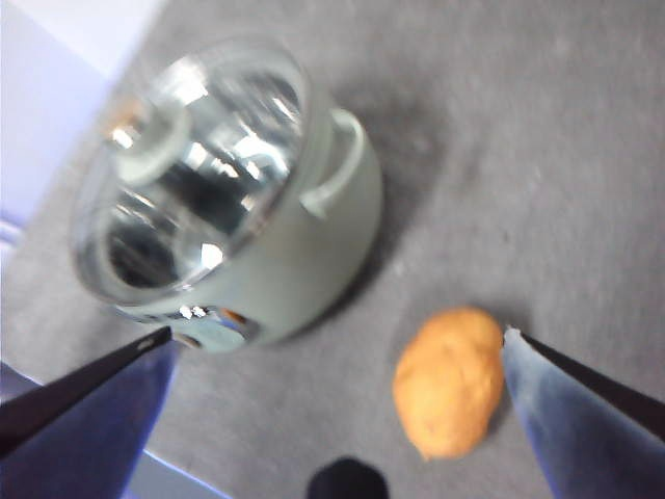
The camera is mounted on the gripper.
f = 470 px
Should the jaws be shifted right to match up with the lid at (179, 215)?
No
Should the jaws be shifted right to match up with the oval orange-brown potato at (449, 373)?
Yes
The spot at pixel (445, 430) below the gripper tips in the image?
Yes
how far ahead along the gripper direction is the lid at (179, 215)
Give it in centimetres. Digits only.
33.7
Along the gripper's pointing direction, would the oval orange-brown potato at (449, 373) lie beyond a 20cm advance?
No
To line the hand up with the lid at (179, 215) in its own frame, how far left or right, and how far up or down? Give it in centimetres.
left: 16.2, down: 6.8
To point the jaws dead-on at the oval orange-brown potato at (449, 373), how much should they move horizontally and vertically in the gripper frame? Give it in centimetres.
right: 6.6, down: 10.0
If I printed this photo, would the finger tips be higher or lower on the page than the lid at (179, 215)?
Lower
